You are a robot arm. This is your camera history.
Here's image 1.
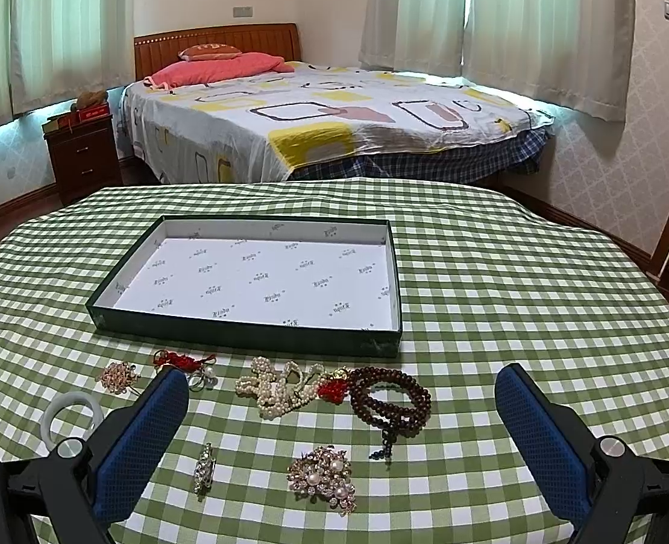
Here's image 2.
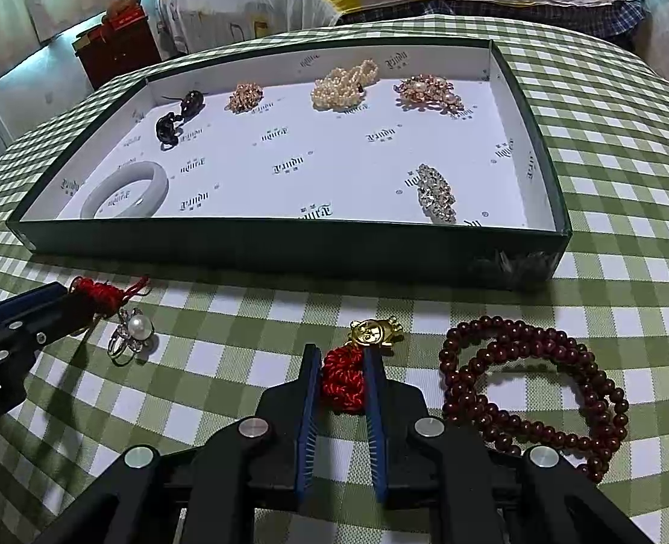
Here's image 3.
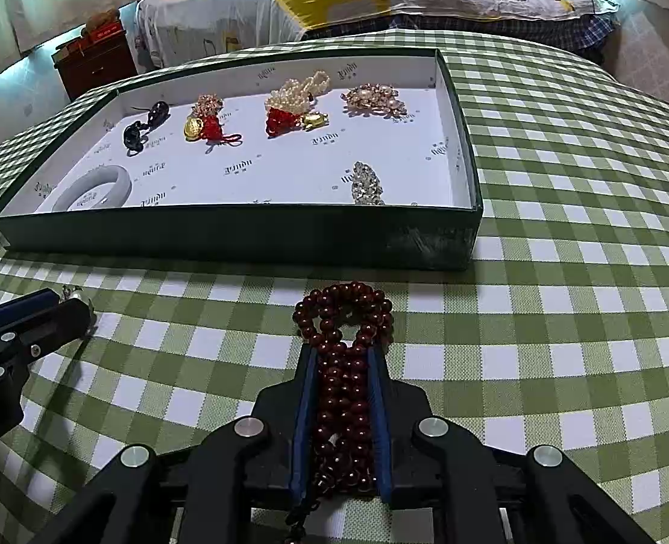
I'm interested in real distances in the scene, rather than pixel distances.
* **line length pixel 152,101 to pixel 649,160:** 0.46 m
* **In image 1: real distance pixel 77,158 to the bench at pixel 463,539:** 2.44 m
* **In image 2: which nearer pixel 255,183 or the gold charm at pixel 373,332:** the gold charm at pixel 373,332
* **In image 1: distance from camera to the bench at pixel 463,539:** 0.19 m
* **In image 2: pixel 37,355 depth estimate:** 0.15 m
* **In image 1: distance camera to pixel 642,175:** 1.19 m
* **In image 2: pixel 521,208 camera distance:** 0.16 m
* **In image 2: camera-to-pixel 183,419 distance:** 0.13 m
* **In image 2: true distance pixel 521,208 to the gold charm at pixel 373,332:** 0.10 m
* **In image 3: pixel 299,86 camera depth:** 0.26 m
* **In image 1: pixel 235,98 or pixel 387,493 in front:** pixel 387,493
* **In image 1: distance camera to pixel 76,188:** 1.86 m
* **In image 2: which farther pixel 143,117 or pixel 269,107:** pixel 143,117
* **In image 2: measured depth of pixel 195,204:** 0.20 m
